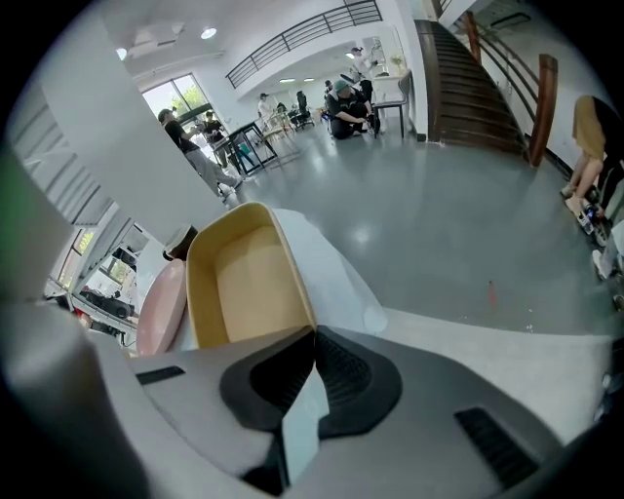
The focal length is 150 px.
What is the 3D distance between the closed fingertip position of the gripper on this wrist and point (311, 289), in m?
0.068

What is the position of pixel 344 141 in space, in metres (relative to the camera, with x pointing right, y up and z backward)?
(0.423, 1.552, -1.786)

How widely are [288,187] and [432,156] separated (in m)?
1.434

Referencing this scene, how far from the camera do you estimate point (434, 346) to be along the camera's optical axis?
360 millimetres

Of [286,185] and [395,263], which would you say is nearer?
[395,263]

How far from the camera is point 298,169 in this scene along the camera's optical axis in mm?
1632

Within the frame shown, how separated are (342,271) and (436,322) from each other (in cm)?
51.4

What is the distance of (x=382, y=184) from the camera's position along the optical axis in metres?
0.961

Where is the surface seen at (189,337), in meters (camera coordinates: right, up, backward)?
(-0.214, -0.148, -0.183)

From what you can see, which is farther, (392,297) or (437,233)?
(437,233)

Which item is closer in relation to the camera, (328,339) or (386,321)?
(328,339)

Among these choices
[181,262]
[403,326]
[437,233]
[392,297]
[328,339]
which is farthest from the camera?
[437,233]

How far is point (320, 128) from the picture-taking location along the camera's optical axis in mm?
2927

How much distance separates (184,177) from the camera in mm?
360

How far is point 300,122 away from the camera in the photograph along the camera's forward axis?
3501 millimetres

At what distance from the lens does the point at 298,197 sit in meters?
1.236

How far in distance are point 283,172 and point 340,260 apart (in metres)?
1.913

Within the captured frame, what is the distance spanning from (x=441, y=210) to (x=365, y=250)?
53.0 centimetres

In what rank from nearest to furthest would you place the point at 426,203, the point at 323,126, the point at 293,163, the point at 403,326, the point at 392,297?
the point at 403,326 → the point at 392,297 → the point at 426,203 → the point at 293,163 → the point at 323,126

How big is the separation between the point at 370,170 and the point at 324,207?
1.897 ft

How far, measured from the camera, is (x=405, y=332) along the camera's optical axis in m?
0.427

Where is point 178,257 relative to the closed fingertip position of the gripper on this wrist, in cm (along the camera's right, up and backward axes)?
(-35.2, 3.5, -20.0)

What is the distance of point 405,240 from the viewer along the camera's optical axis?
0.652 m

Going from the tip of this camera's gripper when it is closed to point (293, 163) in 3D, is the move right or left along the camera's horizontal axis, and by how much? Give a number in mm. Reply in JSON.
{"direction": "left", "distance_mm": 276}

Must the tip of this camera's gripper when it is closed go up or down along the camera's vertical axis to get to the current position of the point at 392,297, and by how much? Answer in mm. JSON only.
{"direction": "down", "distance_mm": 131}

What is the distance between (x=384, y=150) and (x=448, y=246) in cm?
127.6

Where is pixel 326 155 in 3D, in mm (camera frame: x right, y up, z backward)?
(140, 1188, -1635)
